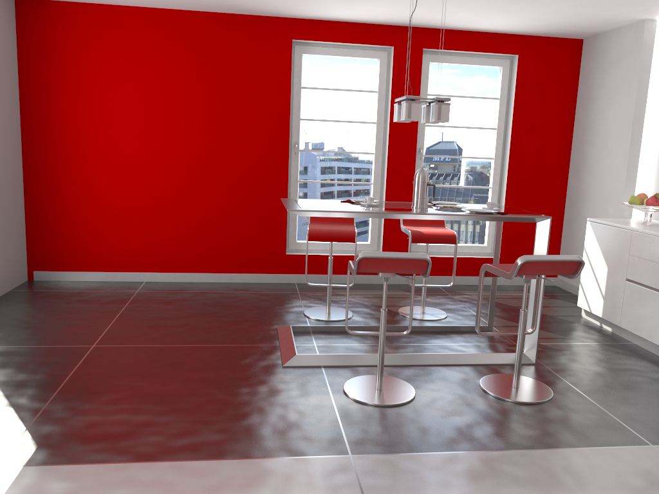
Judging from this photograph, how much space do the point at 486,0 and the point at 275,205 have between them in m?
2.65

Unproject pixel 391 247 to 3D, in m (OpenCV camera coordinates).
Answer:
(0.65, 0.00, 5.97)

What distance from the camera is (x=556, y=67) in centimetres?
588

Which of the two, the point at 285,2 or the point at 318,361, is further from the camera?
the point at 285,2

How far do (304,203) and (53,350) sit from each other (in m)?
1.90

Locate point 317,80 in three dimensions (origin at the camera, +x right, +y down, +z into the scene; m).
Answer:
(-0.12, -1.67, 5.71)

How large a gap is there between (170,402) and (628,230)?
3561 mm

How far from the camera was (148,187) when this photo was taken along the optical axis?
5548mm

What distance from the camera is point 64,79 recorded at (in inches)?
208

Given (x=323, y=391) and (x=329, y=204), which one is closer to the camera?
(x=323, y=391)

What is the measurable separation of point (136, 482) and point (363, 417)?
3.83ft

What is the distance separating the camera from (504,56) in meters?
5.91

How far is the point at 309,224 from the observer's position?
4790 mm

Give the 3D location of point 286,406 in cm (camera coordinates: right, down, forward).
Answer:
(-23, 85, 306)

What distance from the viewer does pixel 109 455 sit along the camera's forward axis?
8.23 feet

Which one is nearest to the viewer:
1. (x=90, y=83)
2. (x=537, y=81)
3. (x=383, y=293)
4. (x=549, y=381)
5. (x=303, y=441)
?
(x=303, y=441)

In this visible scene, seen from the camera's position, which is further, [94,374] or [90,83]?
[90,83]

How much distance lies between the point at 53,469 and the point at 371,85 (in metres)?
4.55

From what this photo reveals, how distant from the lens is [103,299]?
4.98 metres

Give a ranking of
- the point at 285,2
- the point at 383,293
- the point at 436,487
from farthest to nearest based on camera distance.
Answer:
1. the point at 285,2
2. the point at 383,293
3. the point at 436,487

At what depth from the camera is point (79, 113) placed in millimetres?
5353

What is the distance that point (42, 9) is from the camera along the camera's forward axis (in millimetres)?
5162

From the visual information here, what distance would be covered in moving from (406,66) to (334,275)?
223 centimetres
